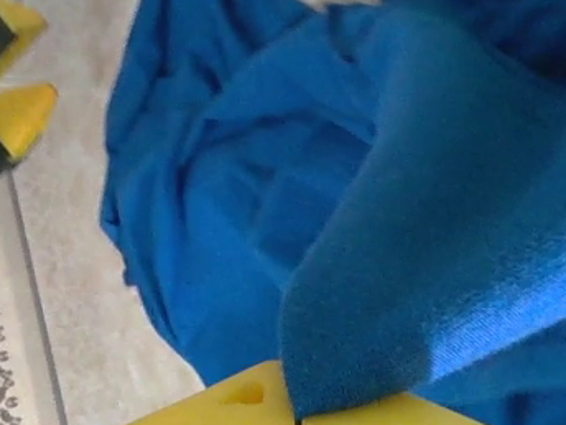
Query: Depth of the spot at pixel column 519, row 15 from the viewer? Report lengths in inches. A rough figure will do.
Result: 9 inches
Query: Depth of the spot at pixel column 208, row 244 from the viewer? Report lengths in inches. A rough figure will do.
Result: 16 inches
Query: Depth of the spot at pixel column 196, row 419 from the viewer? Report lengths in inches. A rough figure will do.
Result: 3 inches
